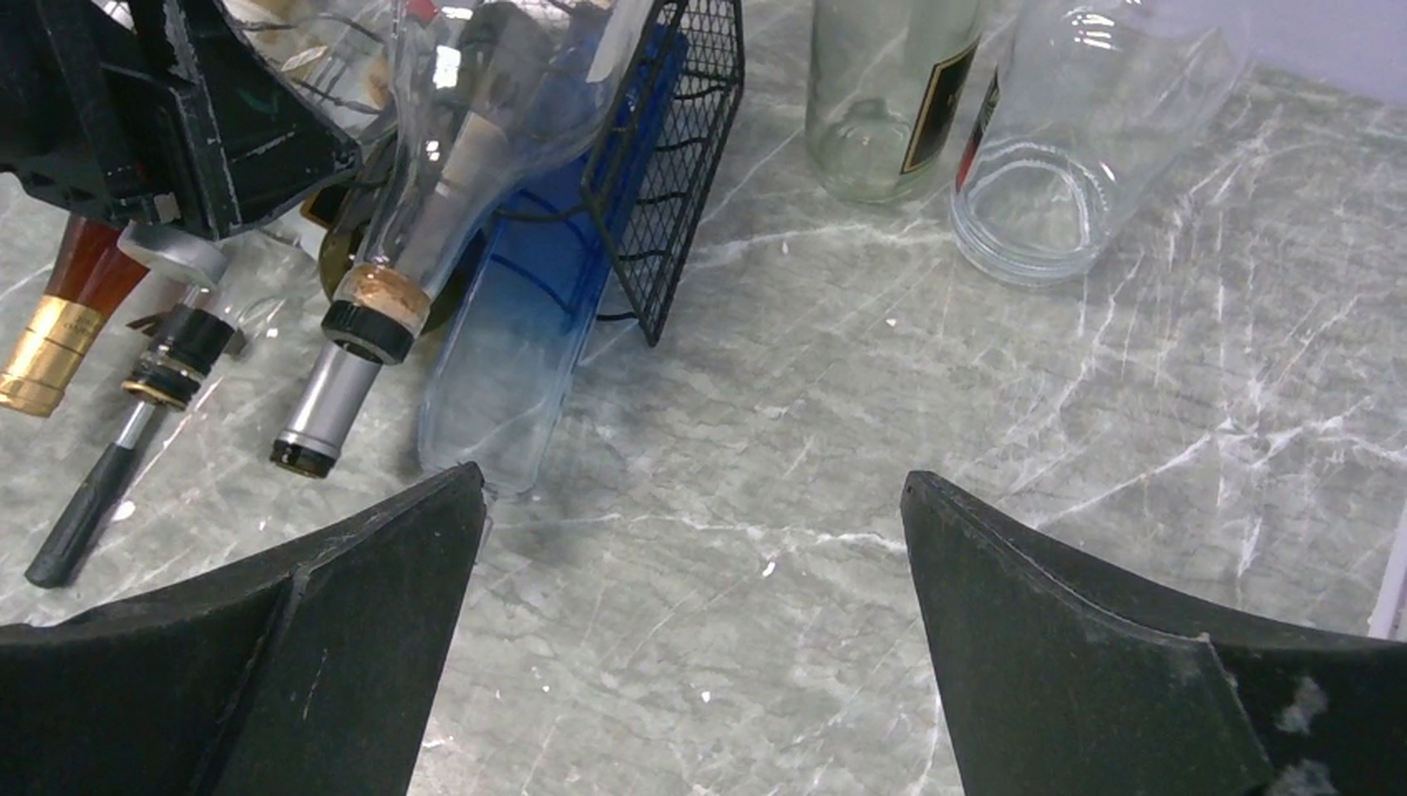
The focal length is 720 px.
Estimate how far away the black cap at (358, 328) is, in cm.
23.2
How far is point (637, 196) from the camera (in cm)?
42.5
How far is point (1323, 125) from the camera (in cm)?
43.0
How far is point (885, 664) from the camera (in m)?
0.346
